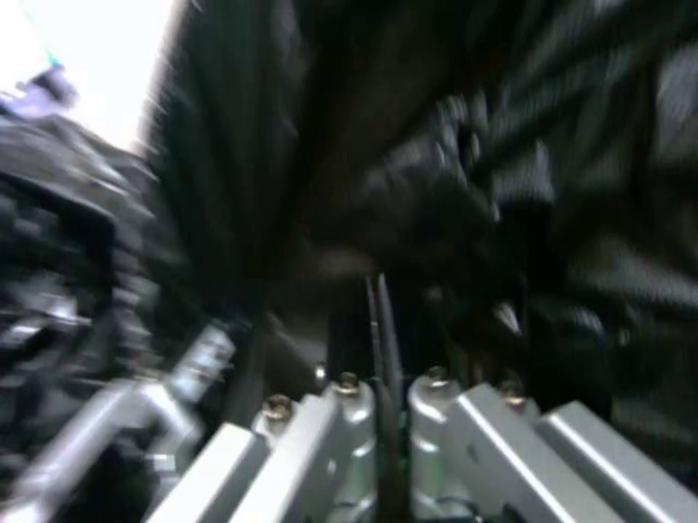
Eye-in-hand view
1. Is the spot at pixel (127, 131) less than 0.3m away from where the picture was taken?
No
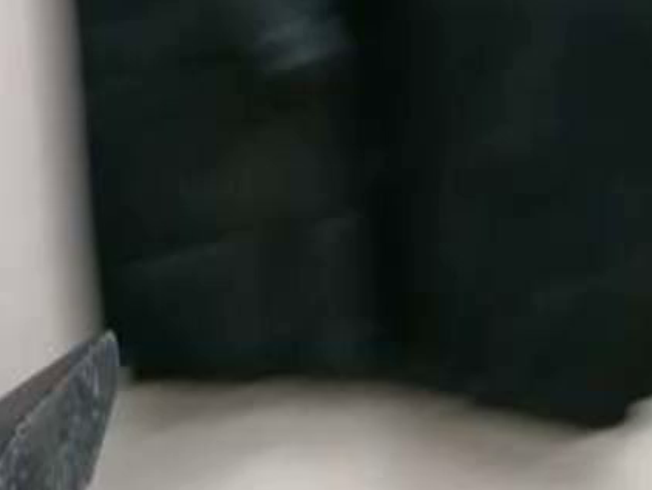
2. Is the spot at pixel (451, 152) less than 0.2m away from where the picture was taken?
No
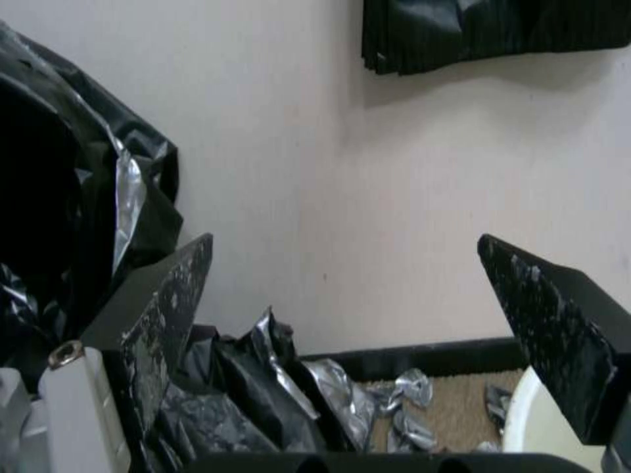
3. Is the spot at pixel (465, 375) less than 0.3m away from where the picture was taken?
No
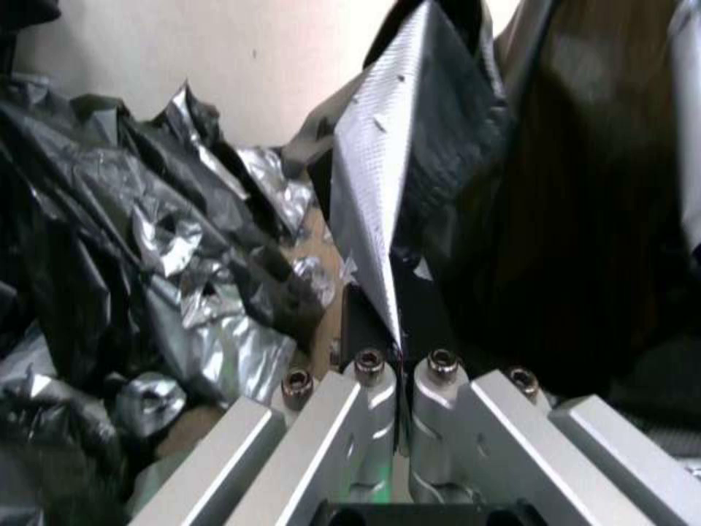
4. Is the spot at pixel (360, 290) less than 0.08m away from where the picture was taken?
No
